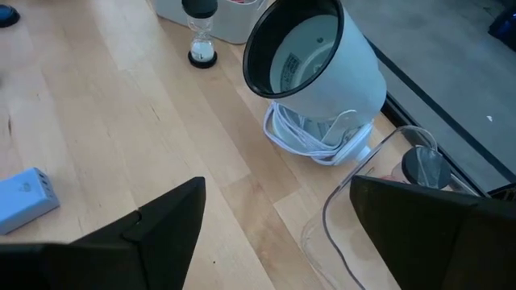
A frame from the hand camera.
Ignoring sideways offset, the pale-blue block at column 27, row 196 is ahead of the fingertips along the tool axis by 5.3 in.
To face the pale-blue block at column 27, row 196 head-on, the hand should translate 9.6 in to the left and 3.5 in down.
